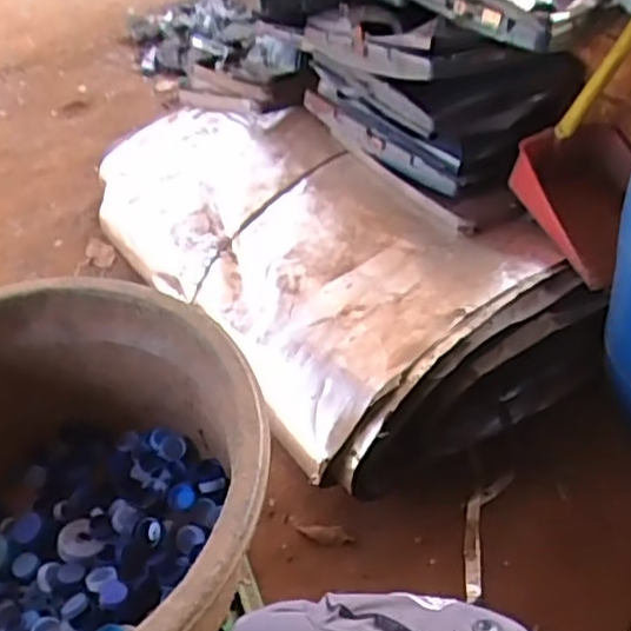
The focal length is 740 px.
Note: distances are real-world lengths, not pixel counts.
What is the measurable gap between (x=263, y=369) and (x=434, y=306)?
0.316 m

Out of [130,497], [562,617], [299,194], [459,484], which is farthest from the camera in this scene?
[299,194]

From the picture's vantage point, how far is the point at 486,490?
3.855ft

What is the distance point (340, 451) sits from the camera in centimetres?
111.5

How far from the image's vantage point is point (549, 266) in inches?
46.89

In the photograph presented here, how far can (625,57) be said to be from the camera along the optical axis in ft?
3.975

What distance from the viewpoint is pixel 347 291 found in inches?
48.45

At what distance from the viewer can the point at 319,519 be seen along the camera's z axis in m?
1.180

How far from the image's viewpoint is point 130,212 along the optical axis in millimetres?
1666

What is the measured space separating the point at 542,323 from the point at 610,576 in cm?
39.7

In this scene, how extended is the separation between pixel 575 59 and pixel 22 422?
1.051m

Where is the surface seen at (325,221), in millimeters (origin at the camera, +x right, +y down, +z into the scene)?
(19, -168, 1371)

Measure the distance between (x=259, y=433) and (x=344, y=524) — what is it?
1.705 feet

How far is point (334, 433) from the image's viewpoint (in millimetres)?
1119

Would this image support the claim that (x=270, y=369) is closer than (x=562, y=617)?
No

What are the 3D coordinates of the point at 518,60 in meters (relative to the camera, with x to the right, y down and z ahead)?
(0.325, -0.405, 1.228)

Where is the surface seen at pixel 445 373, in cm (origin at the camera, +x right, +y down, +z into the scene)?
(19.3, 8.7, 109.9)

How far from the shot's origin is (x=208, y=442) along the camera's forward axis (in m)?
0.932

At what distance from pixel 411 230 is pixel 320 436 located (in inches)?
15.74

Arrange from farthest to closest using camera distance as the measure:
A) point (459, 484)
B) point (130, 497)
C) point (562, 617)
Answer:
point (459, 484)
point (562, 617)
point (130, 497)

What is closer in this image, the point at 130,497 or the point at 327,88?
the point at 130,497

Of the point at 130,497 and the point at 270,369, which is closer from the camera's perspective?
the point at 130,497

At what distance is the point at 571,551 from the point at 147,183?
3.732 ft
